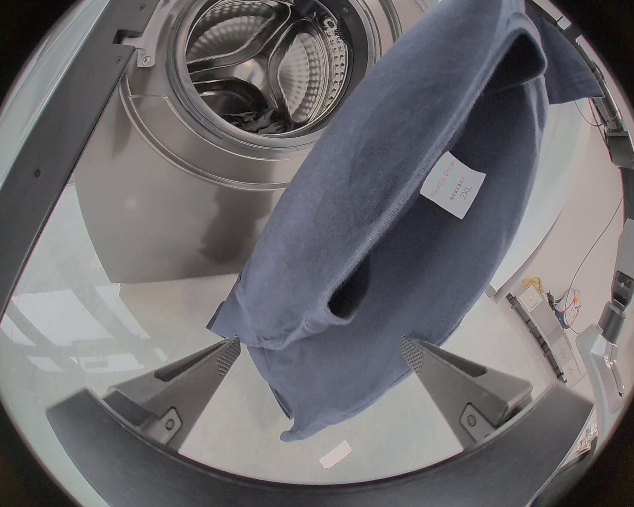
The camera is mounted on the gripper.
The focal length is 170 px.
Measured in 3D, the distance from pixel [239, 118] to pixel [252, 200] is 20.1 centimetres.
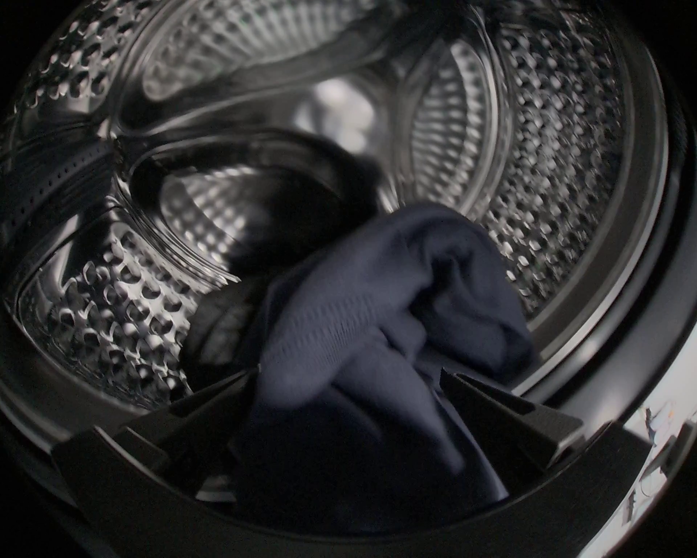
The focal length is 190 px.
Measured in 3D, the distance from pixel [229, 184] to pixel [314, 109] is 10.6 centimetres.
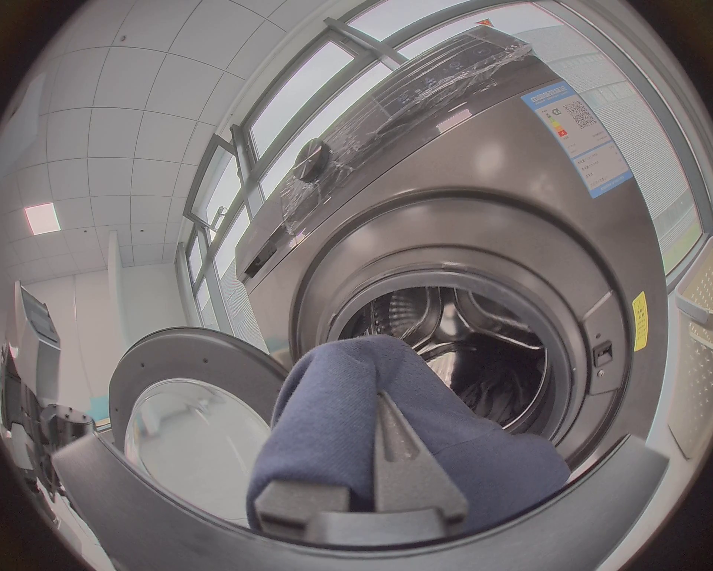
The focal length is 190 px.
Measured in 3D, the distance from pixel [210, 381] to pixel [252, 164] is 195.2 centimetres.
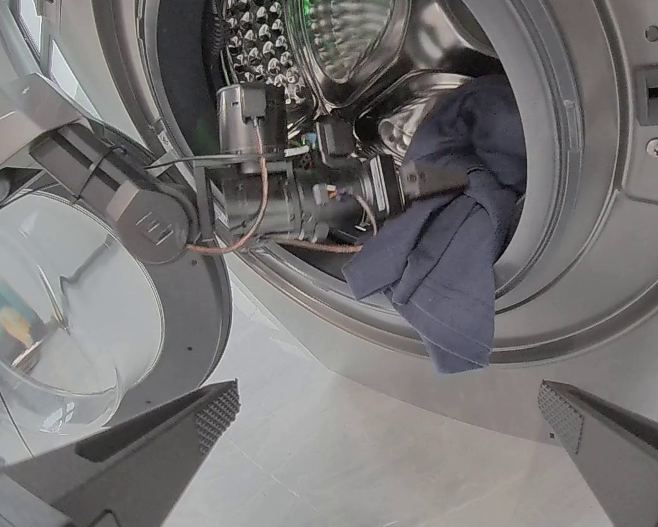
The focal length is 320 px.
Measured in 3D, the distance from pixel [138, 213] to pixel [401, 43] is 36.3 centimetres.
